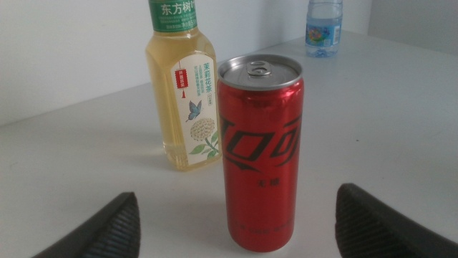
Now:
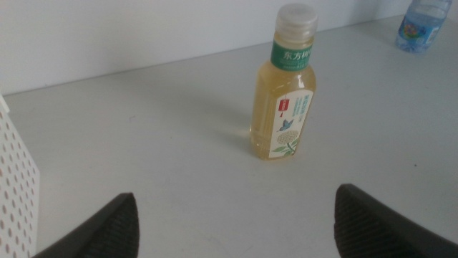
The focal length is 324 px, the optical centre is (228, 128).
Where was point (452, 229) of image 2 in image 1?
[419, 190]
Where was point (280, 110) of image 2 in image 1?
[180, 86]
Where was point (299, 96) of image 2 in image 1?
[197, 64]
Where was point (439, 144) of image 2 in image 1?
[374, 118]
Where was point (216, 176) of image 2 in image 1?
hidden
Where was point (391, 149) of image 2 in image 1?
[326, 132]
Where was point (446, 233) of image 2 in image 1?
[413, 196]
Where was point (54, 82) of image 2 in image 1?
out of view
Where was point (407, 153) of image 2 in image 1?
[344, 131]
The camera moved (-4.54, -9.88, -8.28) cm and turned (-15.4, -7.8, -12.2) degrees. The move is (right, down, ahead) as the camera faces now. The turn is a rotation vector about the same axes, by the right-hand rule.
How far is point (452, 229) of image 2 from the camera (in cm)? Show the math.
Match in image 1: (419, 190)
Lens distortion: small
Corrected for the turn = (419, 190) rotated by (15.4, 7.8, 12.2) degrees = (466, 150)
Parallax in y = 150 − 229 = -79 px
Pixels from centre = 150 − 128 = 22 px
Depth = (focal length × move down − pixels from centre × move ahead) ÷ parallax = (324 × (-9.88) − 22 × (-8.28)) ÷ (-79) = (-3201.12 − (-182.16)) ÷ (-79) = -3018.96 ÷ (-79) = 38.2 cm
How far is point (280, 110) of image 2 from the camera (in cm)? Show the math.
Match in image 1: (180, 86)
Lens distortion: small
Corrected for the turn = (180, 86) rotated by (15.4, 7.8, 12.2) degrees = (243, -12)
Parallax in y = -12 − 110 = -122 px
Pixels from centre = -12 − 128 = -140 px
Depth = (focal length × move down − pixels from centre × move ahead) ÷ parallax = (324 × (-9.88) − (-140) × (-8.28)) ÷ (-122) = (-3201.12 − 1159.2) ÷ (-122) = -4360.32 ÷ (-122) = 35.7 cm
